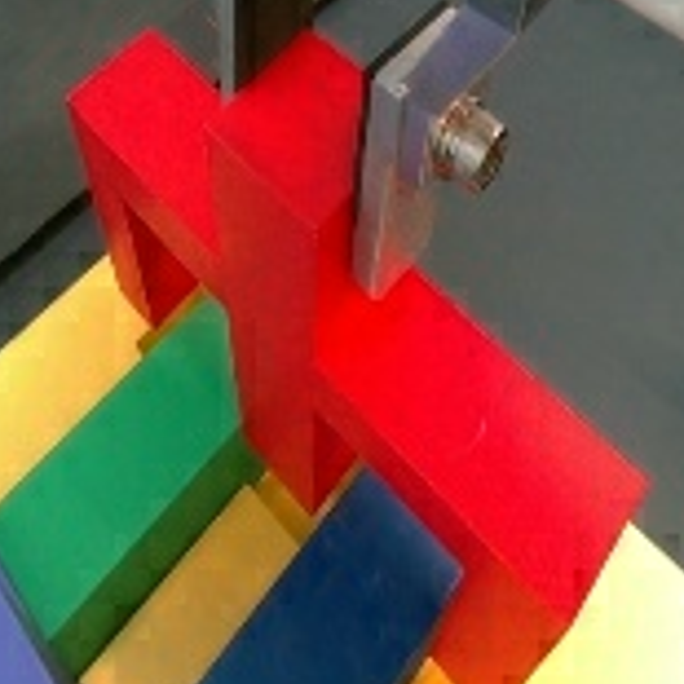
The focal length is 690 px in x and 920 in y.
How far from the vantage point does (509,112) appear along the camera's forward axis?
0.406 m

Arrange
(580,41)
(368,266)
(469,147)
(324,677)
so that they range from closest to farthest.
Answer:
(469,147) → (368,266) → (324,677) → (580,41)

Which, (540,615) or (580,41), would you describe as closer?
(540,615)

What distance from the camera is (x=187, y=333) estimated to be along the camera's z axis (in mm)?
226

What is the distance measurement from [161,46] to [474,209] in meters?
0.215

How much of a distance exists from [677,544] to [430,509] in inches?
7.36

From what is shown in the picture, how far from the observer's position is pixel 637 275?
354mm

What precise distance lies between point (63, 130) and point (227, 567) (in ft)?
0.706

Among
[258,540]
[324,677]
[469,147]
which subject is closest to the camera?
[469,147]

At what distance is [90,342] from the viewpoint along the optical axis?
0.844 feet

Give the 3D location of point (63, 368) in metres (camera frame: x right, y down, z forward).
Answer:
(-0.105, 0.008, 0.251)

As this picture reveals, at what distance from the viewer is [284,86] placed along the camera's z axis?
0.462 feet

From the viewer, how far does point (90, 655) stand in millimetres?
205

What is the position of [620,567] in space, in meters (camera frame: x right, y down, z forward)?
(0.088, 0.054, 0.228)

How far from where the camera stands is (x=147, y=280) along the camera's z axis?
0.747 feet

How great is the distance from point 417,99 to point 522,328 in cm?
24.1

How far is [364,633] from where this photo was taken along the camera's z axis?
187mm

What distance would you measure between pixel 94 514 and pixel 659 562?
17.7 cm

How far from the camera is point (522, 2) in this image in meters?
0.102

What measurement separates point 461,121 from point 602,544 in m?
0.070

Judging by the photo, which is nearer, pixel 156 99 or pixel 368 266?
pixel 368 266

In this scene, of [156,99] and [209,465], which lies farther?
[209,465]

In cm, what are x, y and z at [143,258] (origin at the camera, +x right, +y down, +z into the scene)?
(-6.4, -2.0, 21.8)
